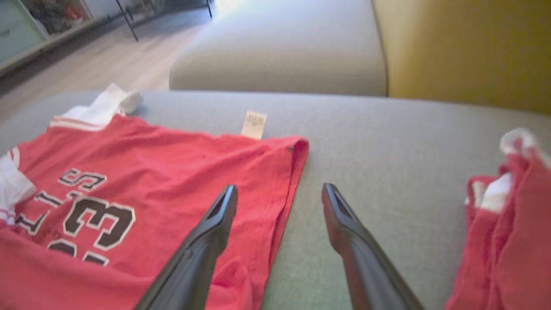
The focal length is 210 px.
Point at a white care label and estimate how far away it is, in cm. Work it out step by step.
Location: (255, 119)
Opposite edges: (250, 138), (257, 112)
Apparent size = √((257 - 250)² + (138 - 112)²) = 27 px
Actual size ≈ 3.5 cm
Depth = focal length · actual size / apparent size = 210 · 3.5 / 27 = 27.2 cm
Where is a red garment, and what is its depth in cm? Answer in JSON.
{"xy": [129, 178], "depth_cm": 23.8}
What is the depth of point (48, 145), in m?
0.296
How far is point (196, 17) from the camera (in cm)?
200.8
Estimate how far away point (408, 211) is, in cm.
20.0
